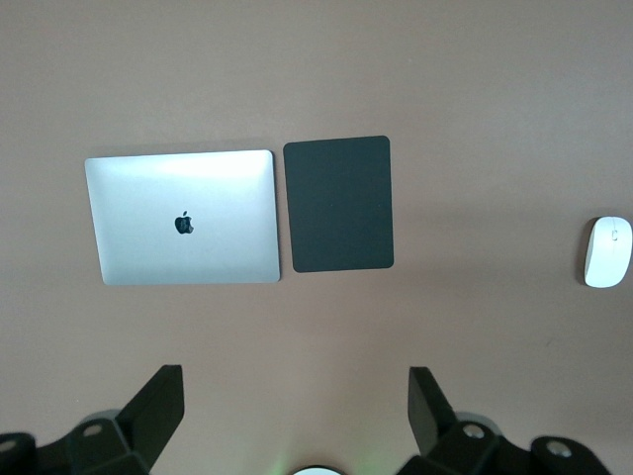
Tap the white mouse at (611, 237) on its side nearest the silver laptop at (183, 218). Does it scoot right or left as the camera sees it? right
In standard image coordinates, is the x value of the white mouse at (611, 237) greater than half the image width? yes
